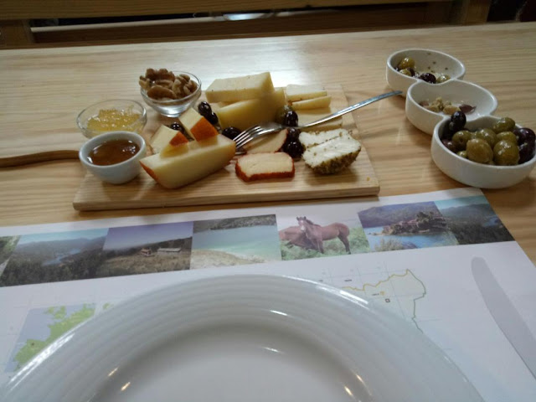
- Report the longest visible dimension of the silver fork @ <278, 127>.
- 7.4 inches
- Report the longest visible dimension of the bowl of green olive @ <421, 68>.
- 3.8 inches
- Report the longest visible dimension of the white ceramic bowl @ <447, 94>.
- 3.9 inches
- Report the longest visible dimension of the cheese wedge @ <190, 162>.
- 3.5 inches
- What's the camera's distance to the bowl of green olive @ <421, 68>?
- 26.9 inches
